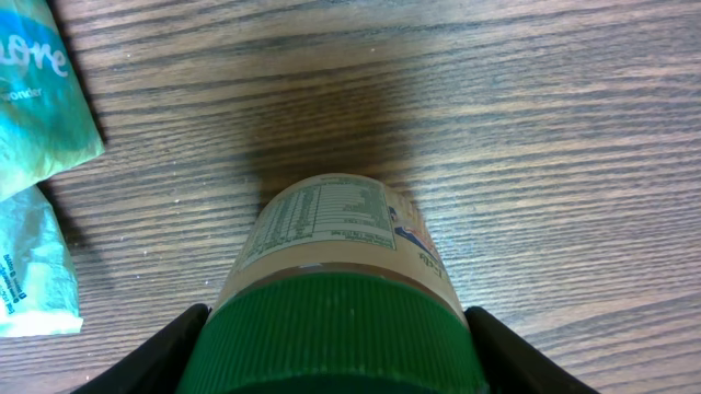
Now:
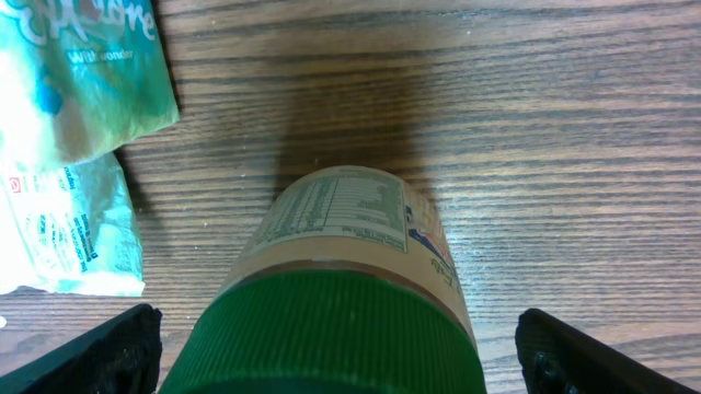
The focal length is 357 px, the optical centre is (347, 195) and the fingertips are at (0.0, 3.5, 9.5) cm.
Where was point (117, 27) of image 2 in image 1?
[21, 67]
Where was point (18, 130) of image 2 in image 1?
out of view
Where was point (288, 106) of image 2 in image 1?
[213, 130]
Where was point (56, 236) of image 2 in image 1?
out of view
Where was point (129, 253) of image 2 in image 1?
[62, 289]
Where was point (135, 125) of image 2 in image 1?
[50, 161]
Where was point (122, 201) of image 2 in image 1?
[52, 238]
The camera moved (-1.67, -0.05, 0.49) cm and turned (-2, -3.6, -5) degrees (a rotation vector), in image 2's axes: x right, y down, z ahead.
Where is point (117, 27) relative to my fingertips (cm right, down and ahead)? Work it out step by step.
Match in image 1: (21, 67)
Lens distortion: small
Without the rotation = (21, 67) rotated by (2, 3.6, 5) degrees = (68, 34)
Disparity in x = 68 − 117 = -49 px
Pixels from centre = 68 − 347 = -279 px
Depth = (focal length × move right − pixels from centre × move ahead) ÷ disparity = (357 × (-1.67) − (-279) × 0.49) ÷ (-49) = (-596.19 − (-136.71)) ÷ (-49) = -459.48 ÷ (-49) = 9.4 cm
Right of the camera = (x − centre x) × depth ÷ focal length = (117 − 347) × 9.4 ÷ 357 = -6.1 cm
Down from the camera = (y − centre y) × depth ÷ focal length = (27 − 195) × 9.4 ÷ 357 = -4.4 cm
Offset = (right, down, depth) − fingertips = (-6.1, -4.4, 9.4) − (0.0, 3.5, 9.5) = (-6.1, -7.9, -0.1) cm
Between the fingers? no
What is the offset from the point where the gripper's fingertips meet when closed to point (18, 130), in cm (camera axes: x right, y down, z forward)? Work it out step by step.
Match in image 1: out of view, so can't triangulate
Depth ≈ 7.5 cm
Right of the camera ≈ -7.1 cm
Down from the camera ≈ -1.4 cm
Offset = (right, down, depth) − fingertips = (-7.1, -1.4, 7.5) − (0.0, 3.5, 9.5) = (-7.1, -4.9, -2.0) cm
Between the fingers? no
